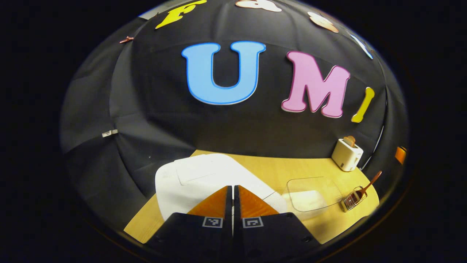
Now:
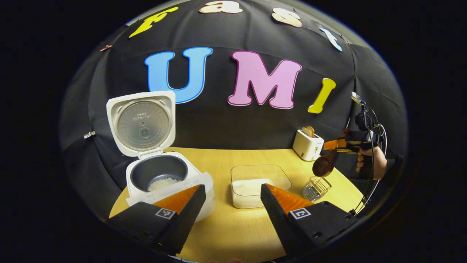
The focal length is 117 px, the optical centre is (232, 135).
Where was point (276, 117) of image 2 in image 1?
[323, 126]
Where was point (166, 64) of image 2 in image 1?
[210, 58]
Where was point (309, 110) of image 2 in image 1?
[352, 119]
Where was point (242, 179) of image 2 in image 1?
[292, 191]
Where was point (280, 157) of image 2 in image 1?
[321, 167]
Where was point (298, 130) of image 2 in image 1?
[339, 139]
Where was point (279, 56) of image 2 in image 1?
[330, 61]
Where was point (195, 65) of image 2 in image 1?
[246, 61]
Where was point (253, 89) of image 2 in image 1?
[308, 94]
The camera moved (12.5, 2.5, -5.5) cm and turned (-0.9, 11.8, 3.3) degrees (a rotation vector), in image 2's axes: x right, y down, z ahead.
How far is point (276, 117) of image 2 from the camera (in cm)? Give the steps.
Same point in image 1: (323, 126)
Lens distortion: too large to triangulate
Depth by eye: about 61.2 cm
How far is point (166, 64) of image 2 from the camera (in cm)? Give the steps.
Same point in image 1: (210, 58)
Lens distortion: too large to triangulate
Depth by eye: about 37.6 cm
